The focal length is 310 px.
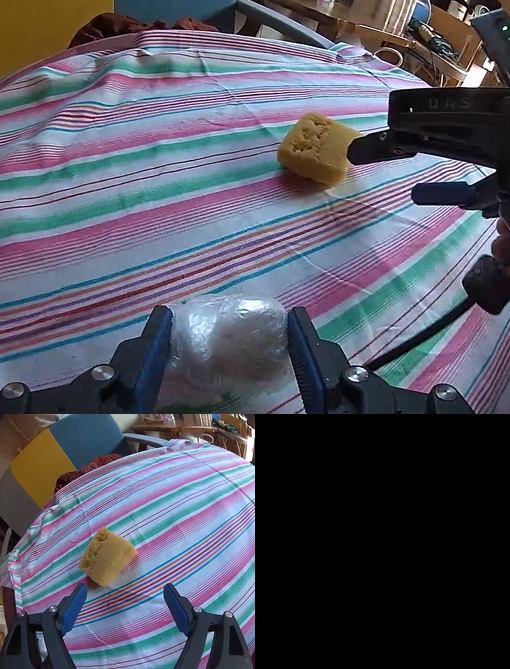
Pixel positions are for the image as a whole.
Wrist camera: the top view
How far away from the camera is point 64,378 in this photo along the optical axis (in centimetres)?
10.8

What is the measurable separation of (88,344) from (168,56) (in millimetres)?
308

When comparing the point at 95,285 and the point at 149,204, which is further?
the point at 149,204

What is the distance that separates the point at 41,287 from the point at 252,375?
0.122 metres

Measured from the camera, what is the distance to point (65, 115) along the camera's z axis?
0.225 m

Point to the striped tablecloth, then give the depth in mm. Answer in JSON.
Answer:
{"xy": [78, 191], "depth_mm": 189}

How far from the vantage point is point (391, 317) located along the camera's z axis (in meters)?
0.179

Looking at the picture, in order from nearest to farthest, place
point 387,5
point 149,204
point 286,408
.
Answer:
point 286,408 < point 149,204 < point 387,5

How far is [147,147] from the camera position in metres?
0.236

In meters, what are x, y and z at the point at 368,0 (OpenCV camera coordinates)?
(0.574, -1.023, 1.211)

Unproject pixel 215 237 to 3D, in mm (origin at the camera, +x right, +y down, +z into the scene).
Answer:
(-24, 19, 191)

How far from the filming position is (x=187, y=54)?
335 mm

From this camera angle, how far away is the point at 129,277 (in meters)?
0.156

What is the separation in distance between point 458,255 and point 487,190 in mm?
80

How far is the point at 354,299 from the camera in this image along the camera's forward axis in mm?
183

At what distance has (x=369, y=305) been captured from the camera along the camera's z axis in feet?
0.598

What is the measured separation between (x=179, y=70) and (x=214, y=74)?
1.72 inches

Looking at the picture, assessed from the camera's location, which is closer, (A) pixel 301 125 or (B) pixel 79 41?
(A) pixel 301 125
